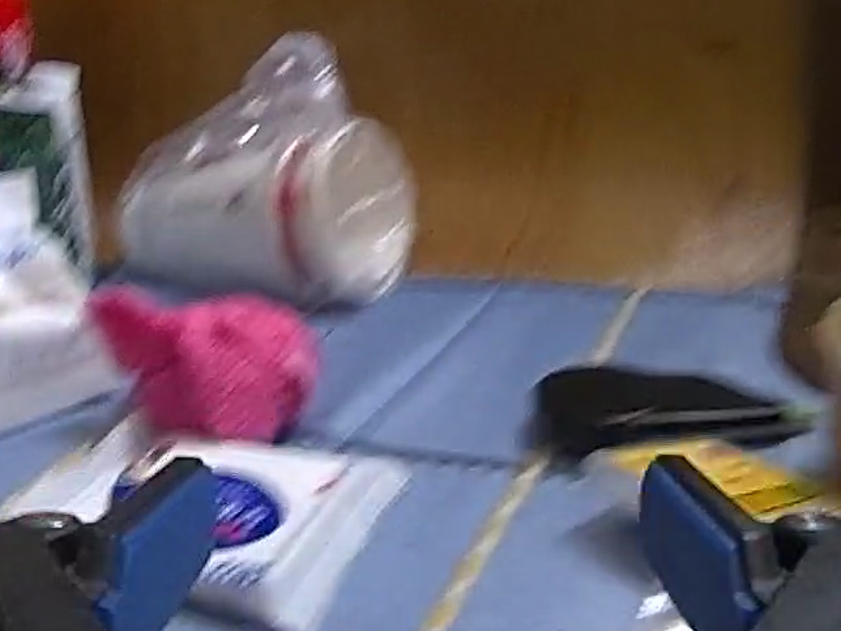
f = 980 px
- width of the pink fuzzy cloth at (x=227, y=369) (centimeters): 5
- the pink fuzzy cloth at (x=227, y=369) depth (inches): 13
